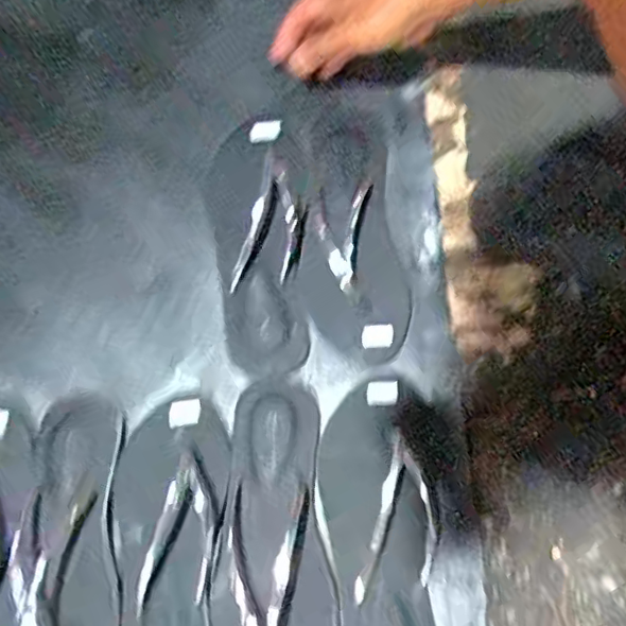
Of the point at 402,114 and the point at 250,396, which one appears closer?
the point at 250,396

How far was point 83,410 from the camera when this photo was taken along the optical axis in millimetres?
567

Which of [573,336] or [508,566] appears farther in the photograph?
[573,336]

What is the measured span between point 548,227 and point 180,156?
0.341m

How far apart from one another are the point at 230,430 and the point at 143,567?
0.416 ft

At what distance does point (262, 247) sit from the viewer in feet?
1.828

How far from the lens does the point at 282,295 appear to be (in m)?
0.558

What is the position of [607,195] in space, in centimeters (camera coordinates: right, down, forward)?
(26.2, -10.4, 56.5)

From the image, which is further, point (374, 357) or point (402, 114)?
point (402, 114)

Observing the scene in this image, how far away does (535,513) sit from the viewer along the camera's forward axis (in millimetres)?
530

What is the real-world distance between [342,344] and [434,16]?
292mm

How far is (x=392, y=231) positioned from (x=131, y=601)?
1.247ft

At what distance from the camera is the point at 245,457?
0.530 meters

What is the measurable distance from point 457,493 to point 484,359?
119mm

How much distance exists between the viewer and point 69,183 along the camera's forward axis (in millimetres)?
523

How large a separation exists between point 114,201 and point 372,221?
0.237 m

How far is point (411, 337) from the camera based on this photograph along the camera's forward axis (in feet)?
1.836

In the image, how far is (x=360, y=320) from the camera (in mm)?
553

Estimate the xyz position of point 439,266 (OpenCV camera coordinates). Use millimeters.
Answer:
(116, -42, 583)

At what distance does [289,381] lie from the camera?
21.78 inches

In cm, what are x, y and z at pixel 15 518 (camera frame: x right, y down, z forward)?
(-24.3, 16.7, 51.8)
